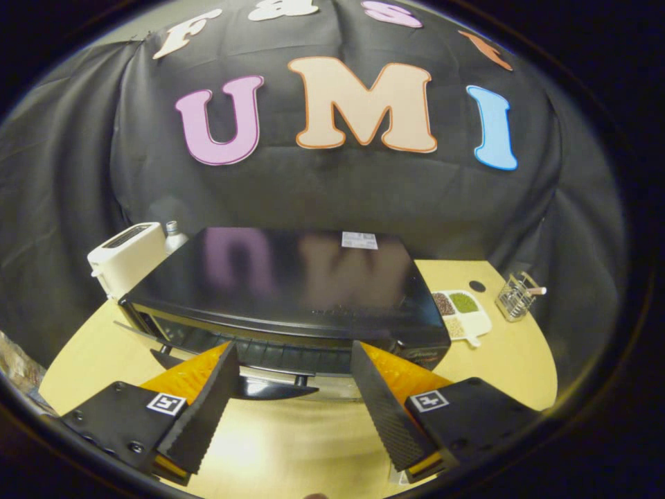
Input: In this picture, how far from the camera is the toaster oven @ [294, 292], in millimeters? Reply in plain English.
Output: From where the picture was taken, the toaster oven @ [294, 292] is about 202 mm away.
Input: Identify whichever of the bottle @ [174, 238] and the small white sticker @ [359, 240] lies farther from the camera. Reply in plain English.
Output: Of the bottle @ [174, 238] and the small white sticker @ [359, 240], the one sitting further away is the bottle.
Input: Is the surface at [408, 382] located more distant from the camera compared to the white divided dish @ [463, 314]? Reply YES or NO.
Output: NO.
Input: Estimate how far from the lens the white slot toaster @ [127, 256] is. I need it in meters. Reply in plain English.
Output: In camera coordinates, the white slot toaster @ [127, 256] has a depth of 0.343 m.
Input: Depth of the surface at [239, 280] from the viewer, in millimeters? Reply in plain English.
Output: Measured from the camera, the surface at [239, 280] is 213 mm away.
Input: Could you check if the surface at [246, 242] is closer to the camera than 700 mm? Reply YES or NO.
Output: YES.
